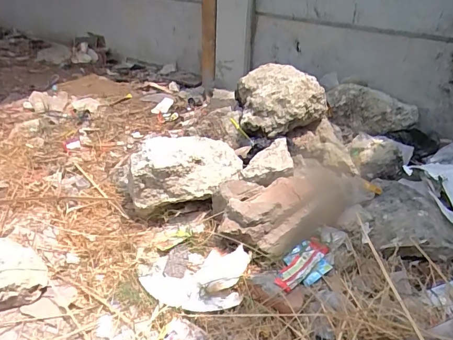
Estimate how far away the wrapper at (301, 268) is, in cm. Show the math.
Endpoints: (318, 241), (278, 286)
Physical size ≈ 15.9 cm
Size in the image = √((318 - 278)² + (286 - 241)²) = 60 px
Focal length ≈ 380 px
Depth = focal length · physical size / size in the image = 380 · 15.9 / 60 = 100.7 cm
